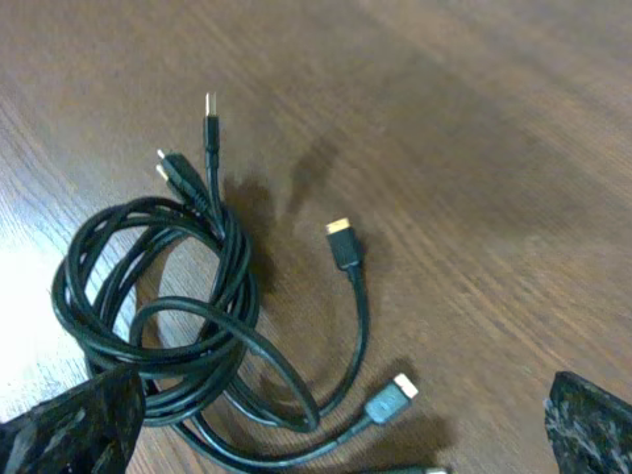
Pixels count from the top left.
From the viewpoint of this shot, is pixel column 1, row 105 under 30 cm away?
No
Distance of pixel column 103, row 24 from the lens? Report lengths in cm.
Roughly 36.8 cm from the viewpoint.
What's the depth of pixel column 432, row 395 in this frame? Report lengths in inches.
I'd say 8.3 in.
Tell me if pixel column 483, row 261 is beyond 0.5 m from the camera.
No
